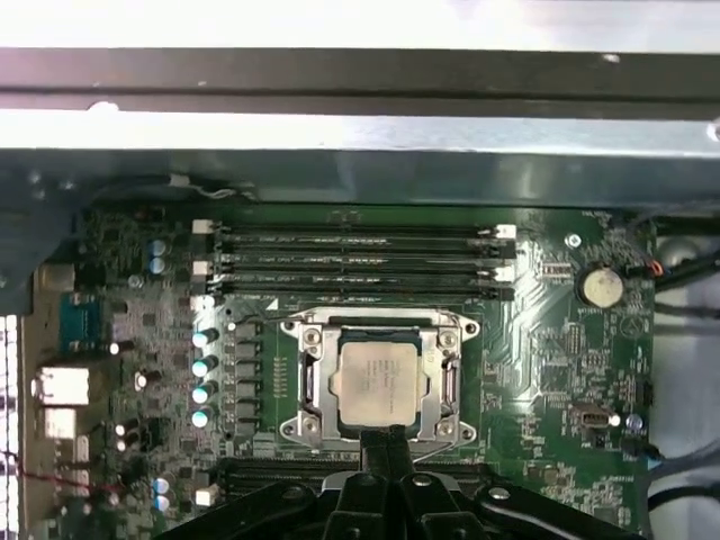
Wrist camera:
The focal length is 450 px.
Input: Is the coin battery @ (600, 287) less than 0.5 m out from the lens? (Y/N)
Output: Y
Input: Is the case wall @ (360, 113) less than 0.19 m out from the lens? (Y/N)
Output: Y
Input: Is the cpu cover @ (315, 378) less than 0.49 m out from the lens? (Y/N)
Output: Y
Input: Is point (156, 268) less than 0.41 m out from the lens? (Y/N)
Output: Y
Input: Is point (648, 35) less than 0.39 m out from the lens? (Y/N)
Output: Y
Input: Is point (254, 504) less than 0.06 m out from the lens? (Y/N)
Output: N
